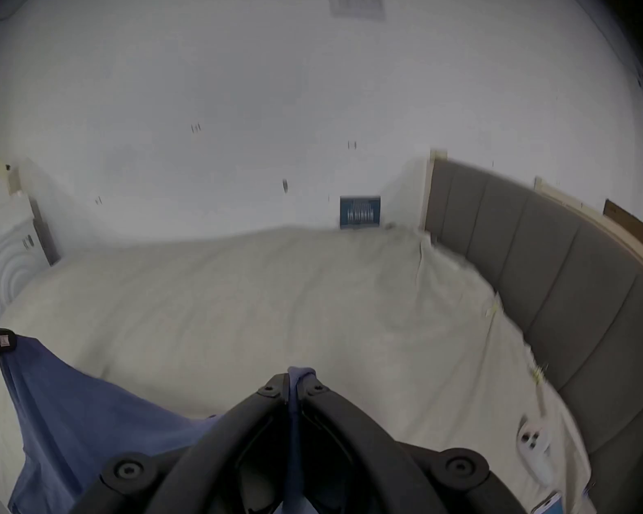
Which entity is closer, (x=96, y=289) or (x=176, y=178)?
(x=96, y=289)

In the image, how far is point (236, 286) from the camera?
0.601 m

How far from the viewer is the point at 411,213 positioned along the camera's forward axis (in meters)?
1.030

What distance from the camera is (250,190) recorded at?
3.008ft

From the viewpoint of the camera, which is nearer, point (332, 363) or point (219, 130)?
point (332, 363)

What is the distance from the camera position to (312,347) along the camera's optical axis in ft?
1.409

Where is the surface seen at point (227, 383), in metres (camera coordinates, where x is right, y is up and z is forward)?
(-0.165, -0.228, 0.350)

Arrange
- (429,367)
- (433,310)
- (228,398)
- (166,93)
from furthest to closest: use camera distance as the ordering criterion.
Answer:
(166,93), (433,310), (429,367), (228,398)

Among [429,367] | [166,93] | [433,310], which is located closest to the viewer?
[429,367]

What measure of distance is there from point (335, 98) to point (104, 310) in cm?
109.8

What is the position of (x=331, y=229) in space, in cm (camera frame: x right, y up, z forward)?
(4.1, 11.3, 94.6)

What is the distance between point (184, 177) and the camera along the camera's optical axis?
848mm

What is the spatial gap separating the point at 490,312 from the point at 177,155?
120.6 centimetres

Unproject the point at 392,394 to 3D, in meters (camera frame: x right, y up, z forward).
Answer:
(0.126, -0.229, 0.336)

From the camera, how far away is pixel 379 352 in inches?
16.34

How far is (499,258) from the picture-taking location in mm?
507

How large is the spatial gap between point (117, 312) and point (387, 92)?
1225 mm

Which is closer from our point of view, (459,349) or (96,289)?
(459,349)

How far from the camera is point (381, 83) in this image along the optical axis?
75.2 centimetres

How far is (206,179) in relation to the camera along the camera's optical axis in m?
0.868

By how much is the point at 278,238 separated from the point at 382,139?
23.29 inches

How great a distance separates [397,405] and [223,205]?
37.34 inches

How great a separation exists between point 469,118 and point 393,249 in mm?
774
